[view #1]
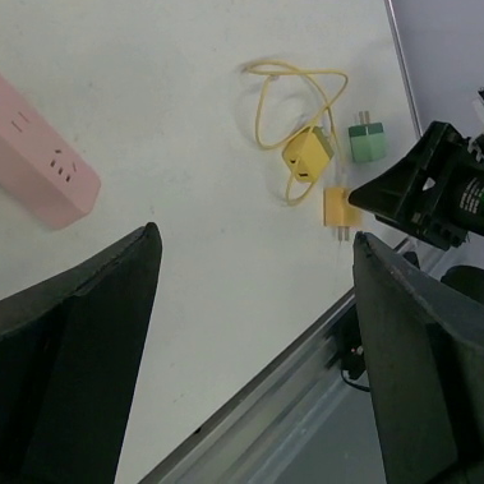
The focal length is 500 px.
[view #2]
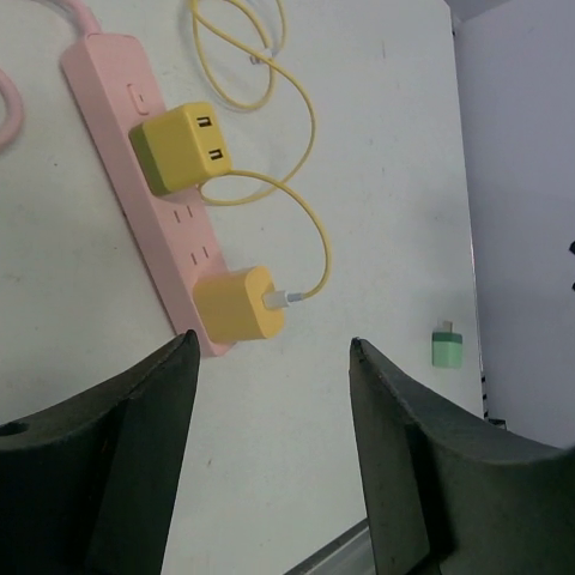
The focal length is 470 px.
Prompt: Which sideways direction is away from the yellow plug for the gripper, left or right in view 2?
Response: Right.

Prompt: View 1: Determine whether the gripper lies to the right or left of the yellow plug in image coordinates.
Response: Left.

